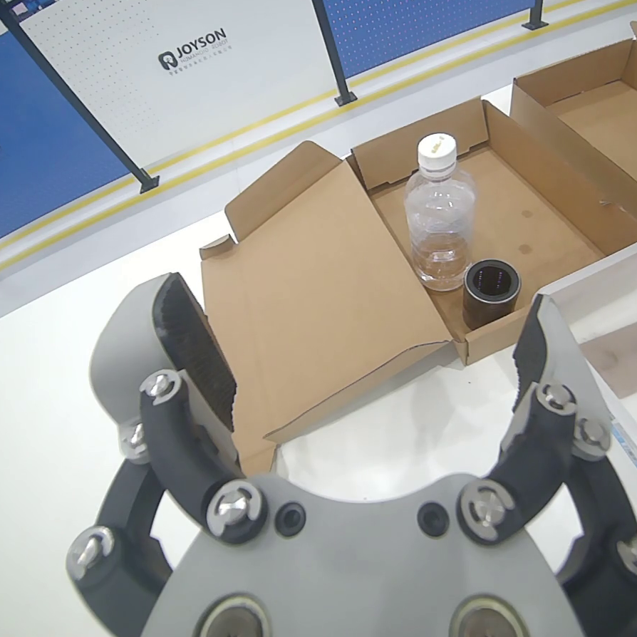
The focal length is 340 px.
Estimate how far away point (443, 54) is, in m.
2.284
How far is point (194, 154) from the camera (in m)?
2.313
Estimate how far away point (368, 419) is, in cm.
34.0
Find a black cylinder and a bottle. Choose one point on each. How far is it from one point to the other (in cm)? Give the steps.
Black cylinder: pixel (490, 283), depth ≈ 33.8 cm
Bottle: pixel (439, 202), depth ≈ 29.6 cm
Difference in the image plane ≈ 9.3 cm
Depth difference = 33.8 − 29.6 = 4.2 cm
Distance = √(difference in the image plane² + depth difference²) = √(9.3² + 4.2²) = 10.2 cm
